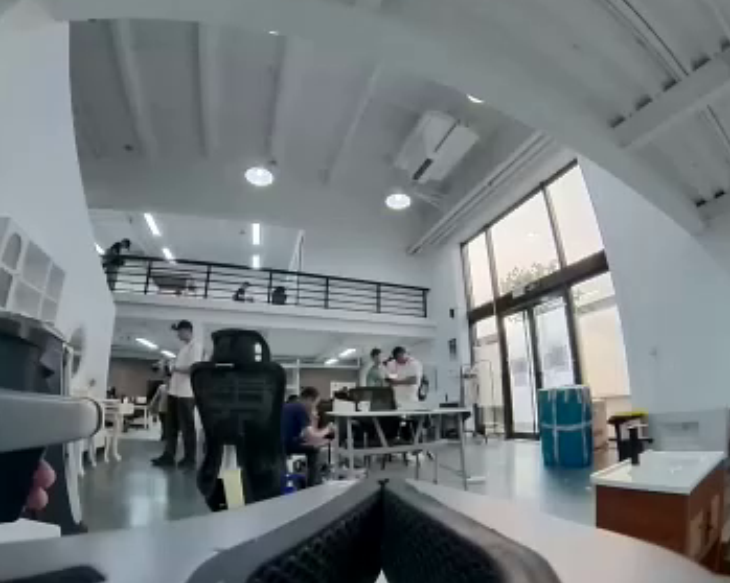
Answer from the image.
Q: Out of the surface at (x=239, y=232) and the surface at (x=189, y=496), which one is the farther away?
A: the surface at (x=239, y=232)
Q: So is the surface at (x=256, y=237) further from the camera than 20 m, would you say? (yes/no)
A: no
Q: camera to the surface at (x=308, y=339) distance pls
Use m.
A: 7.6 m
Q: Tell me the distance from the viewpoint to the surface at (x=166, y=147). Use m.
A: 6.6 m
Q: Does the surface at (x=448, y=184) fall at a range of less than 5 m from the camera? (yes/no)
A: no
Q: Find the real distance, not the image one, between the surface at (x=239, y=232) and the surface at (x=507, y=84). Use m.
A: 7.5 m
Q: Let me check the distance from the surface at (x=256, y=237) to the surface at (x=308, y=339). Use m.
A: 3.0 m
